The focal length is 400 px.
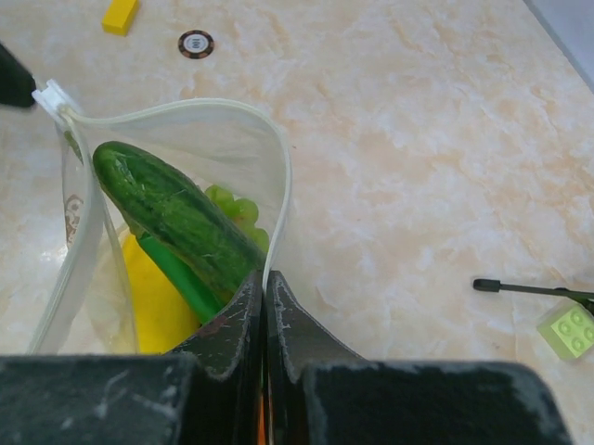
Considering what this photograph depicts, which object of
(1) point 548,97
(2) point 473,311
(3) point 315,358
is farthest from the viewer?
(1) point 548,97

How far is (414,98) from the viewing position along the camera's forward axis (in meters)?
0.454

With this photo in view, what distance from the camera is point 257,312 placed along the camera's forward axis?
105mm

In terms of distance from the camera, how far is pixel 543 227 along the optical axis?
1.356 feet

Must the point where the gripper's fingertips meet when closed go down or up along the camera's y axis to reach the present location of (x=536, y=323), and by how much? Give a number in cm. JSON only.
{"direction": "down", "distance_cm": 7.1}

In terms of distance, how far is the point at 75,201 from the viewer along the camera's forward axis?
357 mm

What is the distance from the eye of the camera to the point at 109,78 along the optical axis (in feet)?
1.368

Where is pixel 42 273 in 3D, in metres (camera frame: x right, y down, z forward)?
(-0.223, 0.045, 0.337)

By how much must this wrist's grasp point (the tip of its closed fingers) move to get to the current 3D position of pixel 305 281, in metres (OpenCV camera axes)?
(0.019, 0.032, 0.215)

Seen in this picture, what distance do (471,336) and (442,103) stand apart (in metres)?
0.253

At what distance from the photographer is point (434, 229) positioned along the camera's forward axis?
1.306 feet

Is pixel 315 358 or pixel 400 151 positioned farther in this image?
pixel 400 151

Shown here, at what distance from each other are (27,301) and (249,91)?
11.55 inches

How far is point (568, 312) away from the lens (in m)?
0.362

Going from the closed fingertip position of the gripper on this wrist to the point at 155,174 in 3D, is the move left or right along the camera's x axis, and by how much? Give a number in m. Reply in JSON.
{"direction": "left", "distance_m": 0.038}

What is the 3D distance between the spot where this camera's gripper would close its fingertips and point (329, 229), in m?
0.240

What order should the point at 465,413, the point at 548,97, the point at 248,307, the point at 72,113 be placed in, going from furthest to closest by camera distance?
the point at 548,97 → the point at 72,113 → the point at 248,307 → the point at 465,413

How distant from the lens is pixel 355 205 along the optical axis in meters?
0.397

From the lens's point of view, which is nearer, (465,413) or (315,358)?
(465,413)

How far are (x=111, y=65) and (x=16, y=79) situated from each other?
0.333 metres

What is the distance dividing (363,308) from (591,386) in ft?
0.691

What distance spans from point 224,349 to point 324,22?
0.482 metres

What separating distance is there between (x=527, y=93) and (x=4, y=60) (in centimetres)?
51.4

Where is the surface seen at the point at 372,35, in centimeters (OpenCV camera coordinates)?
(8.9, -22.2, 48.1)

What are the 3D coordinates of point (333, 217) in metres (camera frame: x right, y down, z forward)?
(0.035, -0.005, 0.389)

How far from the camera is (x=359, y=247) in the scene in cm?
38.2
